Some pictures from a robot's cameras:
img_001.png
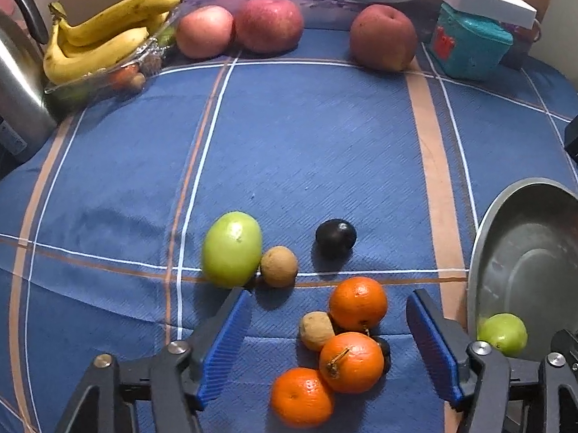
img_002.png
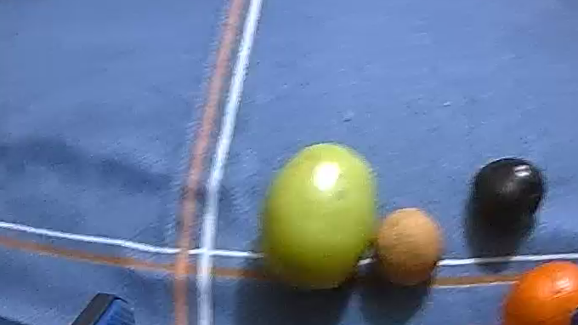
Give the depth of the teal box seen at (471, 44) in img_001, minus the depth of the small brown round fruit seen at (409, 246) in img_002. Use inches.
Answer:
2.6 inches
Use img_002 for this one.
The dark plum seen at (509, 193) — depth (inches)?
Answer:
7.0 inches
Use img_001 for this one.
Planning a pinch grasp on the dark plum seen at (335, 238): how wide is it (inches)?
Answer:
1.1 inches
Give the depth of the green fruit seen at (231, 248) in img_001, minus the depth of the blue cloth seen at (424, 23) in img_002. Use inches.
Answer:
-3.0 inches
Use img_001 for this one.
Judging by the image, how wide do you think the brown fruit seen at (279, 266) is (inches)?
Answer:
1.0 inches
